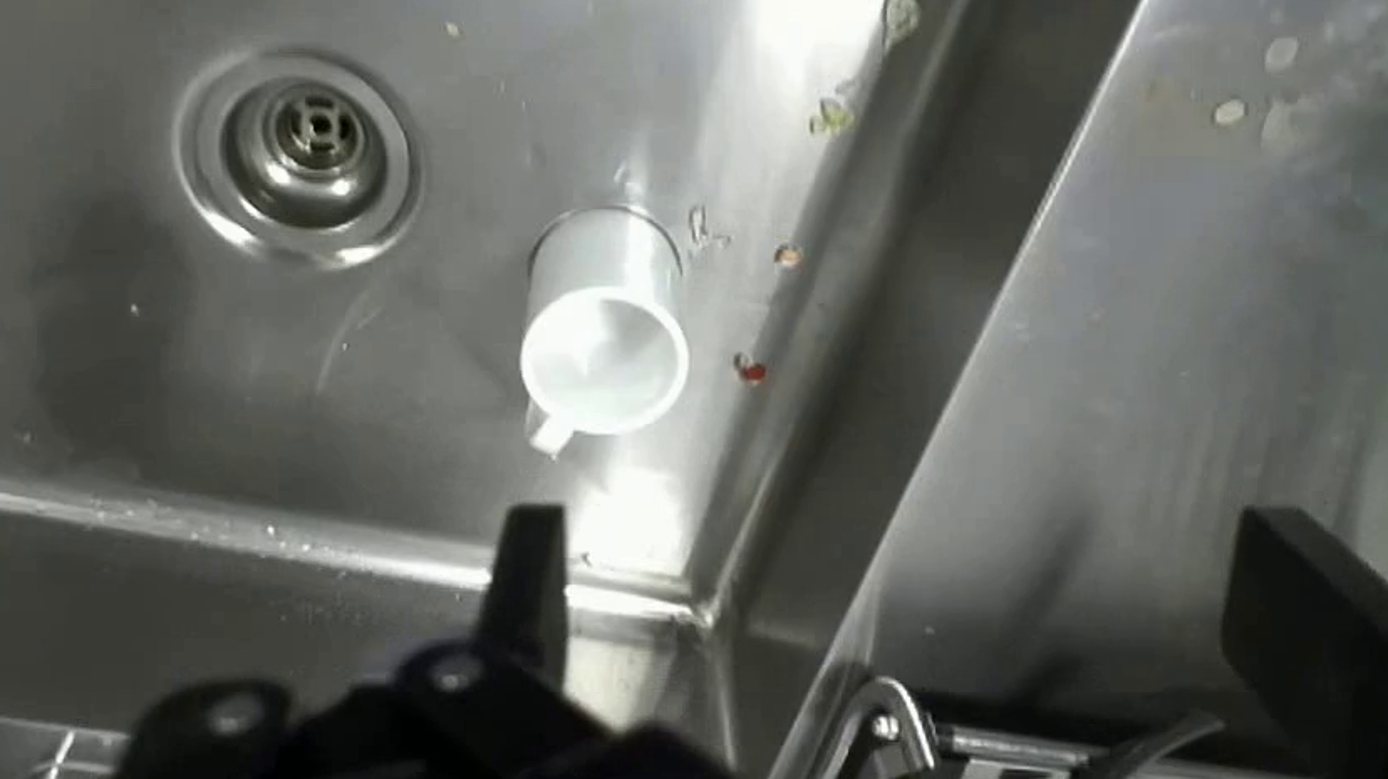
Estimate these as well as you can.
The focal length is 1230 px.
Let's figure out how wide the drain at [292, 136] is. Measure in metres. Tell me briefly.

The width of the drain at [292, 136] is 0.120 metres.

